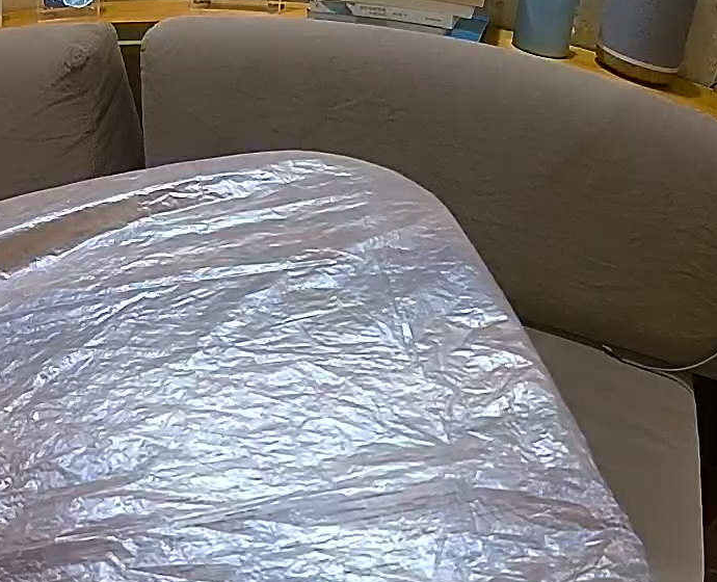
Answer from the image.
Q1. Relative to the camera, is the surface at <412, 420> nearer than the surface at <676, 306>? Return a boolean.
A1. true

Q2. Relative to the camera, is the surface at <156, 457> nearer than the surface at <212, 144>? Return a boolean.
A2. true

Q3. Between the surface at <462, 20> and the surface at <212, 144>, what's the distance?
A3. about 403 mm

